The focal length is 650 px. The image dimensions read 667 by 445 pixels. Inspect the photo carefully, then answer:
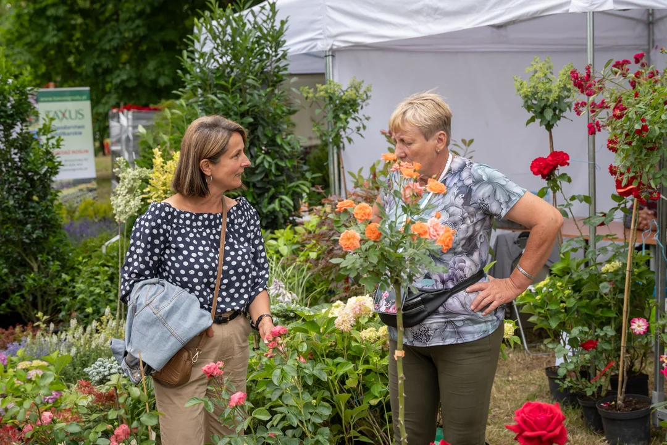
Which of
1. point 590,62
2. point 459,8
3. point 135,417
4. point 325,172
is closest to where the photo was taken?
point 135,417

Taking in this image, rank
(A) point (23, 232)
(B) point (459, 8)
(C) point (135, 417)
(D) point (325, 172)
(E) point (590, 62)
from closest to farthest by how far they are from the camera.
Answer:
(C) point (135, 417)
(E) point (590, 62)
(B) point (459, 8)
(A) point (23, 232)
(D) point (325, 172)

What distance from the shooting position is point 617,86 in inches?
120

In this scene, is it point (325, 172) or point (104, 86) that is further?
point (104, 86)

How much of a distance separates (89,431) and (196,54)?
366cm

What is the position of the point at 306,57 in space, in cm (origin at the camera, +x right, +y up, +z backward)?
(-31, 185, -732)

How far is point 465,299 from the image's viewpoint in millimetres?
1938

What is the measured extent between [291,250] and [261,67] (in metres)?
1.59

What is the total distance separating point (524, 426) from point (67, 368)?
124 inches

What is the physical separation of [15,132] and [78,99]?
4262mm

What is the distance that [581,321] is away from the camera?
3324 mm

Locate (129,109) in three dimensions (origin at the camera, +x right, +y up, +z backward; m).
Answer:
(-3.15, 1.75, -10.03)

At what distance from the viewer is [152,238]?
6.90ft

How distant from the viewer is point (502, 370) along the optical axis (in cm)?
430

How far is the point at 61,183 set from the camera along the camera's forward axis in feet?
32.0

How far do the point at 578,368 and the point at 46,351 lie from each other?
3.18m

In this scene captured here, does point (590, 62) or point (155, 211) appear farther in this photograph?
point (590, 62)

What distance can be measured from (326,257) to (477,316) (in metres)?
2.24

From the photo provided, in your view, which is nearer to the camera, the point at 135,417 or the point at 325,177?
the point at 135,417

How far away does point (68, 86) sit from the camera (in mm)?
14062

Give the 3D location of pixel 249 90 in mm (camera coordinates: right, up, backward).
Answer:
(-667, 1043, -5141)

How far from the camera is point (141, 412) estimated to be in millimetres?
2811

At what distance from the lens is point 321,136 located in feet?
18.0
